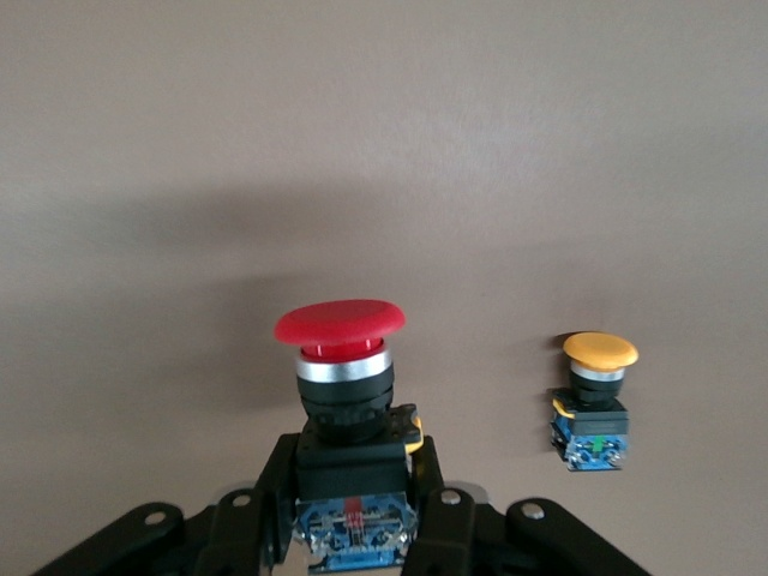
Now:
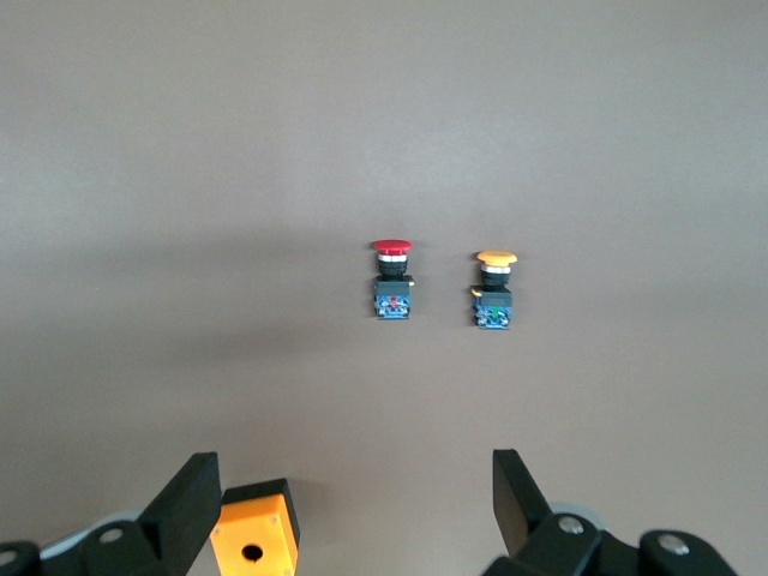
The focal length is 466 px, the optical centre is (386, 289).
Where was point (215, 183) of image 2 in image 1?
[88, 239]
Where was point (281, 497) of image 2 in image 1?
out of view
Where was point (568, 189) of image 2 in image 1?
[721, 218]
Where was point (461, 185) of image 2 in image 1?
[531, 221]
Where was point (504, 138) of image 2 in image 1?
[610, 133]
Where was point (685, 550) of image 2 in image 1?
on the gripper
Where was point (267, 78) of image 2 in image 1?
[162, 40]
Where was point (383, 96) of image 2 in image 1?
[385, 64]
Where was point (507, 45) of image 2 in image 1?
out of view
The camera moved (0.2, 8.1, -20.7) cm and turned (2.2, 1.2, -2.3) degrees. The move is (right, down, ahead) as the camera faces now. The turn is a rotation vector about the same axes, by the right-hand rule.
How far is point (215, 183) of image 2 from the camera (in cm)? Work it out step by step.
In image 1: (88, 239)
Lens distortion: small
With the camera's turn undone = (88, 239) rotated by (-2.2, -1.2, 2.3) degrees = (77, 244)
Parallax in x = 77 - 215 = -138 px
Pixels from centre = 77 - 386 = -309 px
Depth = (focal length × move right - pixels from centre × move ahead) / parallax = (466 × 0.2 - (-309) × (-20.7)) / (-138) = (93.2 - 6396.3) / (-138) = -6303.1 / (-138) = 45.7 cm
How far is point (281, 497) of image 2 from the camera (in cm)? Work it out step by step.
In image 1: out of view, so can't triangulate
Depth by eye ≈ 49.1 cm
